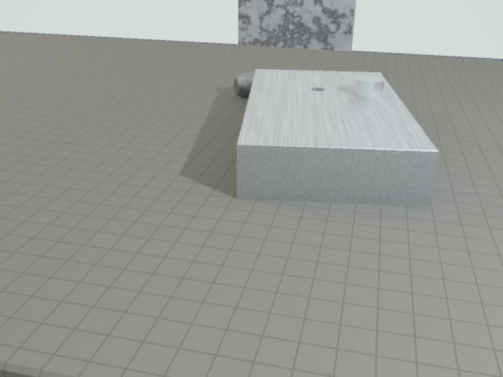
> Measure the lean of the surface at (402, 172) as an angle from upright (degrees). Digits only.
0
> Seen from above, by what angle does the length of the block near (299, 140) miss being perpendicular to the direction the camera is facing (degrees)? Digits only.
86
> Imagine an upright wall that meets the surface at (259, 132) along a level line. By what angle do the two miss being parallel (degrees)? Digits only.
90
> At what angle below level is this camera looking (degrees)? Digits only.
25
